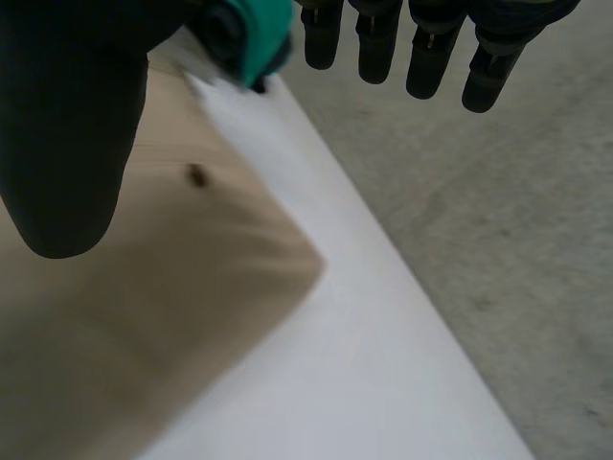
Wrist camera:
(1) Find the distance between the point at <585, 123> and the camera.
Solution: 22.2 inches
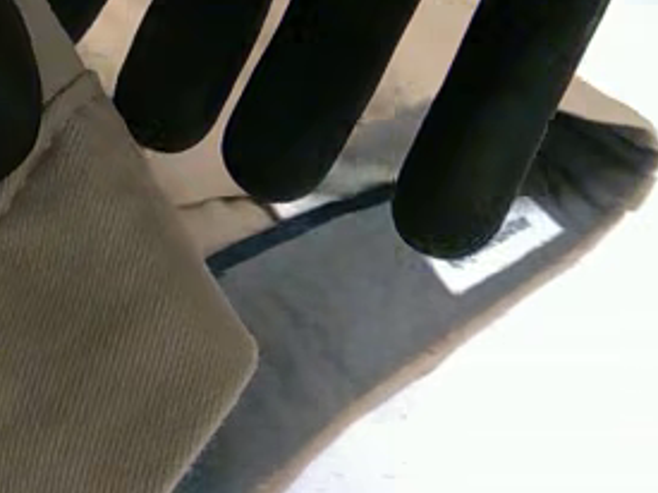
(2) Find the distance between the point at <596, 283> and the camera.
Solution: 12.8 inches
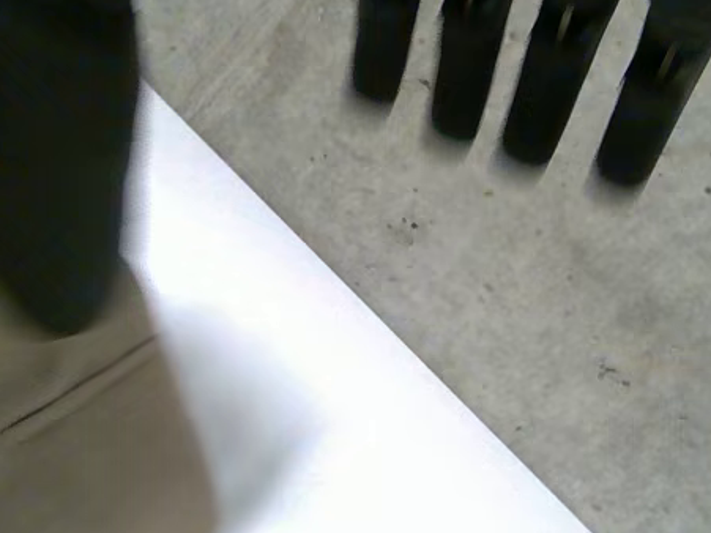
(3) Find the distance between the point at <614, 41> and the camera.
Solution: 19.0 inches
